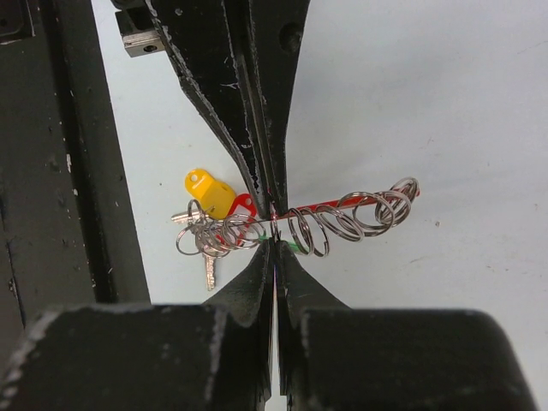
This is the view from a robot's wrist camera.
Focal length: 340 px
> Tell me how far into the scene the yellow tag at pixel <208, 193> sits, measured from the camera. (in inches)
About 10.7 inches.
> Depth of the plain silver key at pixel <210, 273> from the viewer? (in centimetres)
About 27.9 centimetres.
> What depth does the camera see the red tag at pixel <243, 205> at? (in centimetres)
About 27.5 centimetres.
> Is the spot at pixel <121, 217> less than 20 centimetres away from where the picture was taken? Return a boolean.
False
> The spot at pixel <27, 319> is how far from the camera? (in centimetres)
About 27.1 centimetres.
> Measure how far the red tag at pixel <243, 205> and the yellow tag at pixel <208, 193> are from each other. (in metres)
About 0.030 metres.
